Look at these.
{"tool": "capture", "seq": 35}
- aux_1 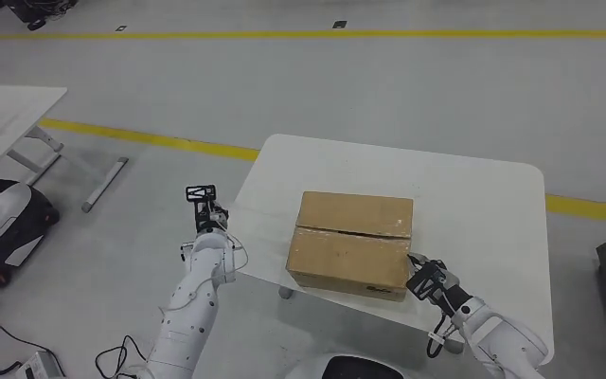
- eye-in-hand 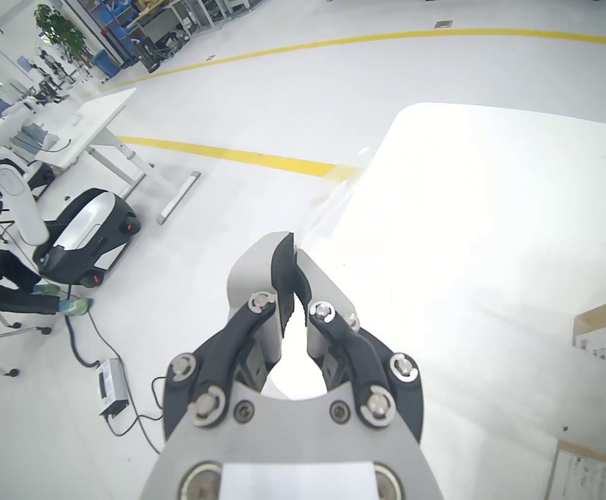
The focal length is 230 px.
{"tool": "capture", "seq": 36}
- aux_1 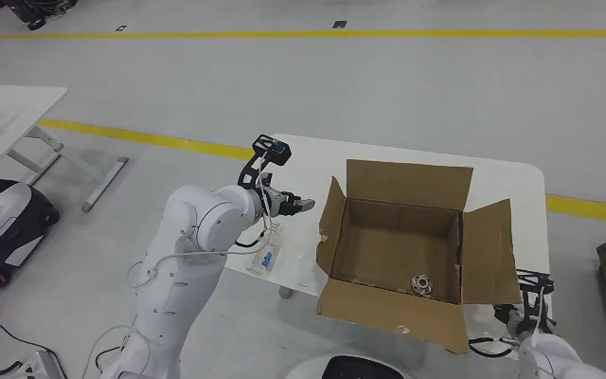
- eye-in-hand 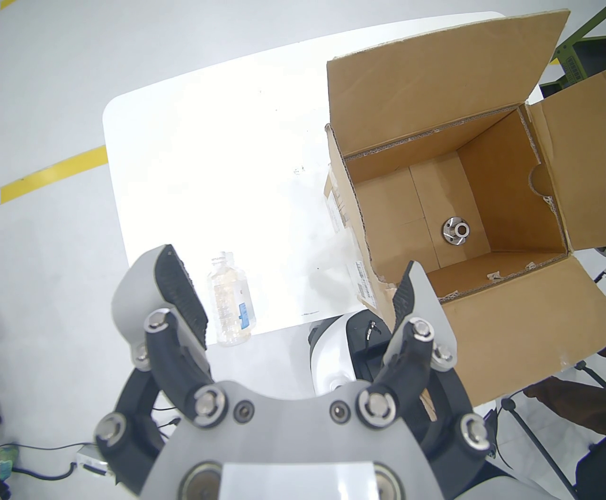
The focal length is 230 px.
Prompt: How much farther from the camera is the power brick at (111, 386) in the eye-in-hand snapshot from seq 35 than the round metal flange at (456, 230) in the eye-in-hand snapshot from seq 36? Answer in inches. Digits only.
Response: 23.9

